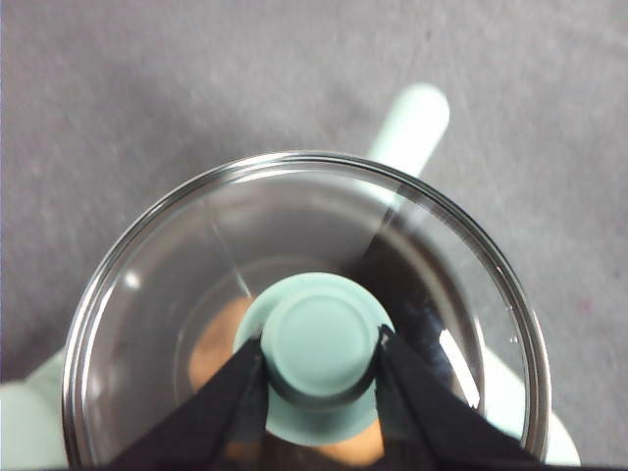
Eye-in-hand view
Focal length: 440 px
closest between the spot at (503, 88) and the orange-brown potato at (214, 343) ... the orange-brown potato at (214, 343)
Euclidean the spot at (157, 90)–the orange-brown potato at (214, 343) ... 265 millimeters
camera-to-spot at (271, 213) distance ... 179 millimeters
